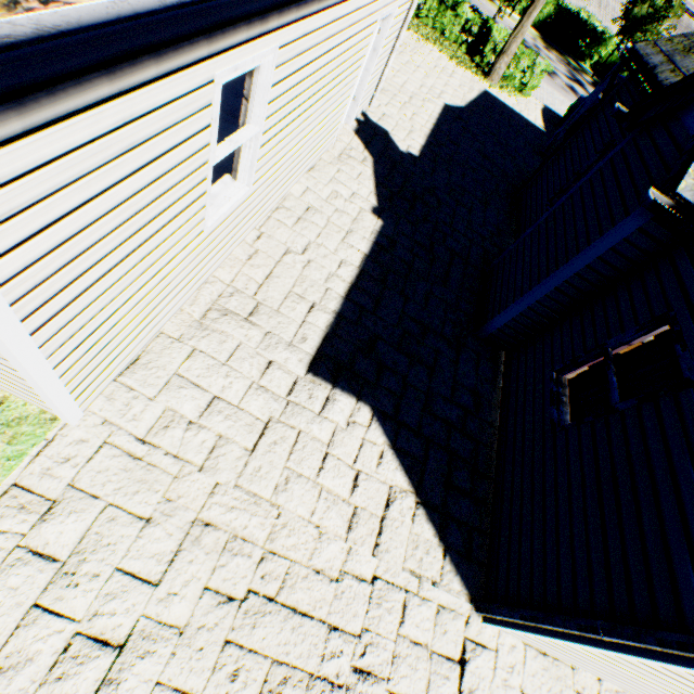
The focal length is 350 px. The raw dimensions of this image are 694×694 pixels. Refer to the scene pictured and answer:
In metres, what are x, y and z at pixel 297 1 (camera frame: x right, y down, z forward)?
(-0.44, -3.08, 3.09)

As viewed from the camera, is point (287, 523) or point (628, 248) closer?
point (287, 523)

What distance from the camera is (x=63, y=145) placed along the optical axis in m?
1.74

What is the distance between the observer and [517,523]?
4152mm

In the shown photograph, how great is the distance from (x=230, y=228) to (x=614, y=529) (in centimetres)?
524

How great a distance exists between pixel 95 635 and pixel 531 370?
230 inches

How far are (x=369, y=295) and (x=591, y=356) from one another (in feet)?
10.5

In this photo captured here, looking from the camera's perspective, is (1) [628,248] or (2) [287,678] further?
(1) [628,248]

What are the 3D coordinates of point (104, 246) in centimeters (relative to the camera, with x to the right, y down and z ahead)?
(-169, -70, 242)

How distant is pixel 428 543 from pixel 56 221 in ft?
14.9

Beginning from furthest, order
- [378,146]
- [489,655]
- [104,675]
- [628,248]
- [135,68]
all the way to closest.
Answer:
1. [378,146]
2. [628,248]
3. [489,655]
4. [104,675]
5. [135,68]

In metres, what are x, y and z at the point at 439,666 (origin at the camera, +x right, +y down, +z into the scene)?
(0.95, 3.26, 3.54)

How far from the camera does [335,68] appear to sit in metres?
5.04

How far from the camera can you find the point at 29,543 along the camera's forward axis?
9.31 ft

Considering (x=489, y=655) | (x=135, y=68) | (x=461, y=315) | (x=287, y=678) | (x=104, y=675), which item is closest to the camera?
(x=135, y=68)

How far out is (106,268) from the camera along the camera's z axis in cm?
257

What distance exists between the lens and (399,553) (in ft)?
12.9

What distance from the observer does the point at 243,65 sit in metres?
2.80

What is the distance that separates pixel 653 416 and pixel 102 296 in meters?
5.02

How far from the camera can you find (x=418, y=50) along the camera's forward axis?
42.1 ft

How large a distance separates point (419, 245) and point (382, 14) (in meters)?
3.78

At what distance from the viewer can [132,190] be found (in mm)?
2383
